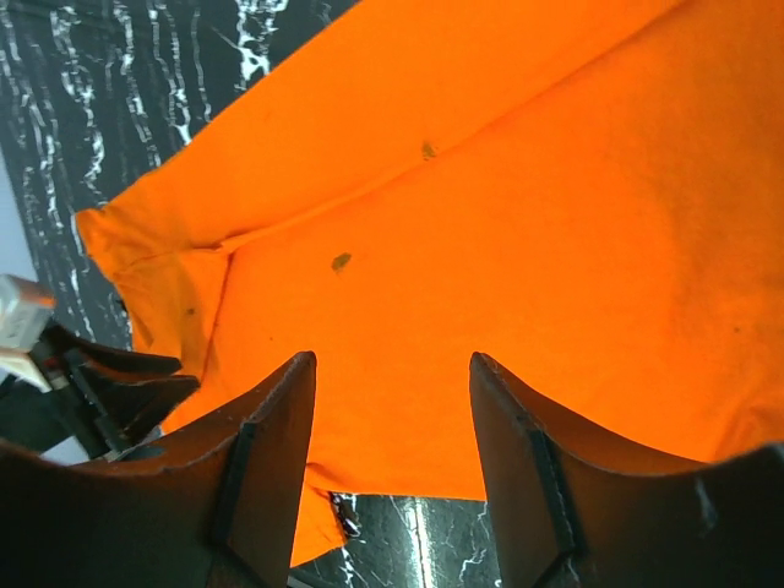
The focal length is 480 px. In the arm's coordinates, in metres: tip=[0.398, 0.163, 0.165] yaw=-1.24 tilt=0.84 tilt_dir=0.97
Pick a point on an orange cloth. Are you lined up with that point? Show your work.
Orange cloth: pixel (540, 186)
Spot straight below the gripper: (541, 281)
Offset right in the picture ≈ -0.002 m
Offset up in the picture ≈ 0.052 m
Picture right, in the arm's axes = (cos(yaw), sin(yaw)) = (cos(-1.24), sin(-1.24)) = (0.325, -0.946)
Picture up, in the arm's axes = (-sin(yaw), cos(yaw)) = (0.946, 0.325)
Move = offset right · picture right + offset up · picture up = -0.002 · (0.325, -0.946) + 0.052 · (0.946, 0.325) = (0.049, 0.019) m
Goal = tip + move = (0.398, 0.163) + (0.049, 0.019) = (0.447, 0.182) m
Distance to move = √(0.049² + 0.019²) = 0.053 m
Lined up (within 0.02 m)? 0.053 ≥ 0.02, so no
